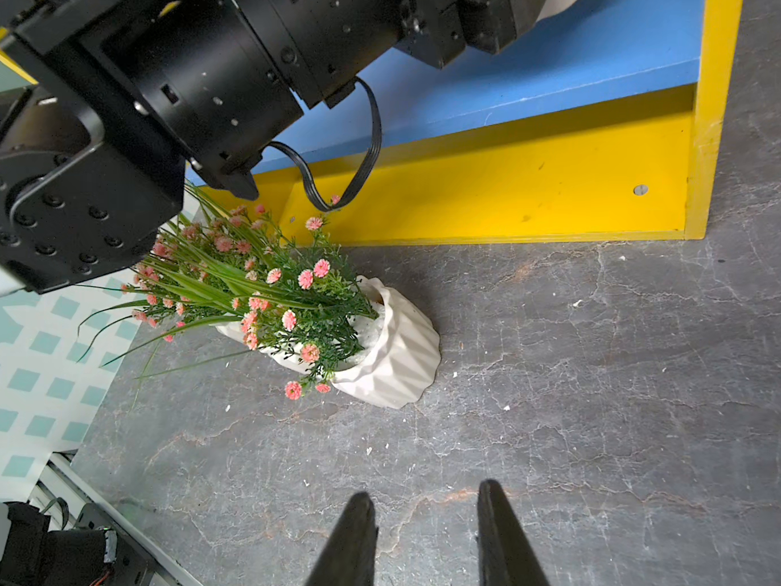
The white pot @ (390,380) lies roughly 0.208 metres from the fingertips.
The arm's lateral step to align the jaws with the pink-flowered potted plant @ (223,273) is 0.141 metres to the left.
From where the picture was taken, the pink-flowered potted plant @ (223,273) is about 0.274 metres away.
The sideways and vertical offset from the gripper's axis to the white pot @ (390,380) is 0.023 metres to the left and 0.097 metres down.
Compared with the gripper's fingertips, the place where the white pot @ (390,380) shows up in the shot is higher.
